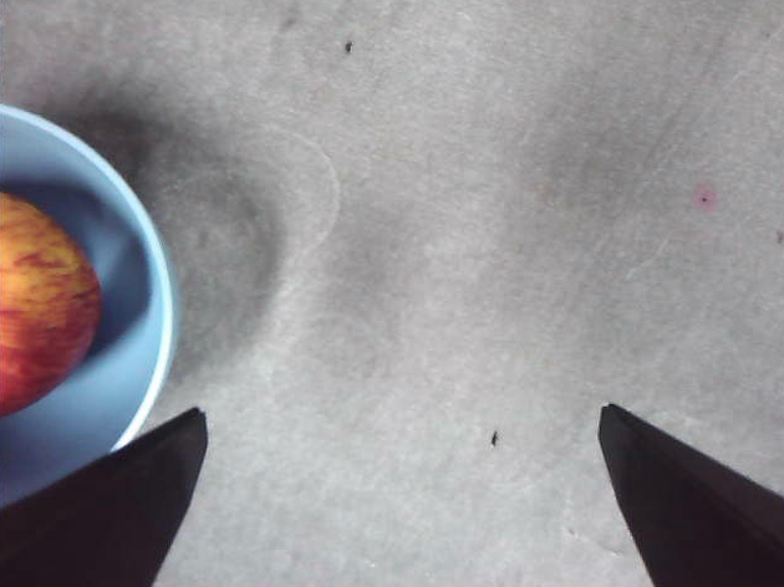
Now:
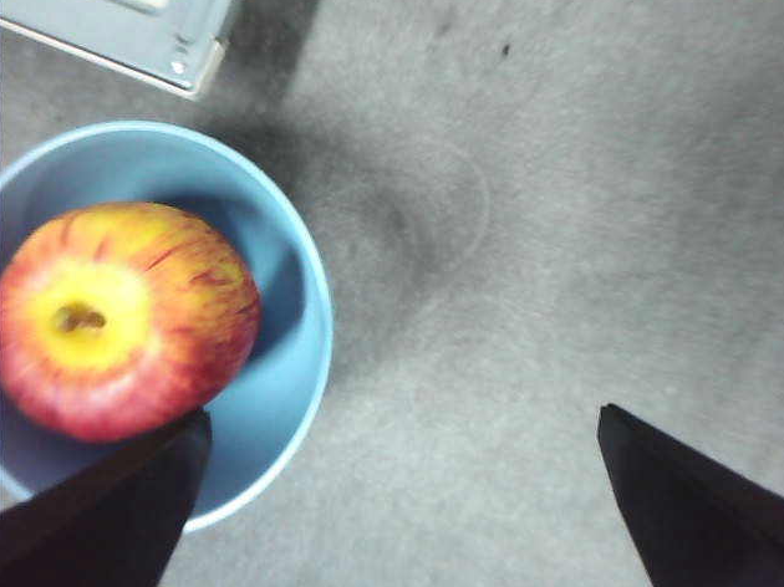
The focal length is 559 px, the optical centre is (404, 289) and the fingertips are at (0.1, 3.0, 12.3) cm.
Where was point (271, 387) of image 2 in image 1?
[117, 377]
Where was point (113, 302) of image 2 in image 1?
out of view
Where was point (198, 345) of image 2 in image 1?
[26, 328]
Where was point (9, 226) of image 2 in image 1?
out of view
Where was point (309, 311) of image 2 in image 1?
[155, 299]
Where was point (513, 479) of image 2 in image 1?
[369, 451]
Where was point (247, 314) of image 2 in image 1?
[84, 300]
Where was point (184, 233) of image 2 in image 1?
[9, 214]
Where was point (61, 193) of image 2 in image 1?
out of view
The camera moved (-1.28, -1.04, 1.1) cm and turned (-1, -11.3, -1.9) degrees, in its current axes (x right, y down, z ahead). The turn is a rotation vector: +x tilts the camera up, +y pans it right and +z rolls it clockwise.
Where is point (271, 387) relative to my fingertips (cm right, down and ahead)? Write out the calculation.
Match in image 1: (117, 377)
Lens distortion: small
Corrected for the turn = (117, 377) rotated by (1, 11.3, 1.9) degrees = (243, 354)
Parallax in y = 354 - 387 = -33 px
Pixels from centre = 354 - 289 = 65 px
Depth = (focal length * move down - pixels from centre * move ahead) / parallax = (559 * (-1.04) - 65 * 1.1) / (-33) = (-581.36 - 71.5) / (-33) = -652.86 / (-33) = 19.8 cm
Right of the camera = (x - centre x) * depth / focal length = (271 - 404) * 19.8 / 559 = -4.7 cm
Down from the camera = (y - centre y) * depth / focal length = (387 - 289) * 19.8 / 559 = 3.5 cm
Offset = (right, down, depth) - fingertips = (-4.7, 3.5, 19.8) - (0.1, 3.0, 12.3) = (-4.8, 0.5, 7.5) cm
Is that point where the fingertips would close? no
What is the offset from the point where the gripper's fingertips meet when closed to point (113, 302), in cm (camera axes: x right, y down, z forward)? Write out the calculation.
Match in image 1: out of view, so can't triangulate
Depth: about 15.5 cm
Right of the camera = (x - centre x) * depth / focal length = (113 - 404) * 15.5 / 559 = -8.1 cm
Down from the camera = (y - centre y) * depth / focal length = (302 - 289) * 15.5 / 559 = 0.4 cm
Offset = (right, down, depth) - fingertips = (-8.1, 0.4, 15.5) - (0.1, 3.0, 12.3) = (-8.2, -2.6, 3.2) cm
Is that point where the fingertips would close? no
